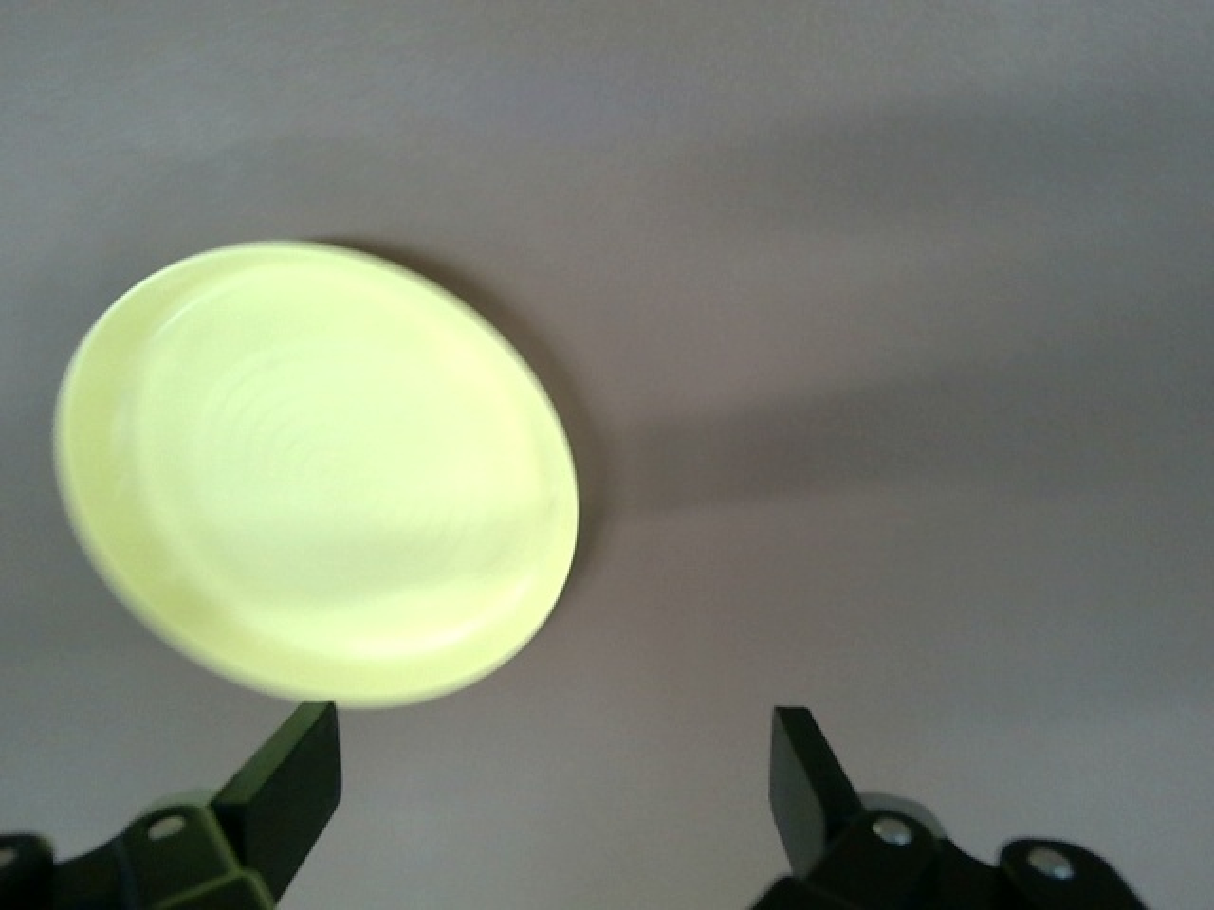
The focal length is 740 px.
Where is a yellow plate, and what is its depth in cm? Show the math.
Pixel: (317, 482)
Endpoints: (75, 353), (559, 595)
Apparent size = sqrt((559 - 75)^2 + (595 - 353)^2) = 541 px
True size: about 18.8 cm
Distance = focal length * true size / apparent size = 740 * 18.8 / 541 = 25.7 cm
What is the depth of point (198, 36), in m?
0.22
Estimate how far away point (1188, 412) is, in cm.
26.3
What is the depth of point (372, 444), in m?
0.27
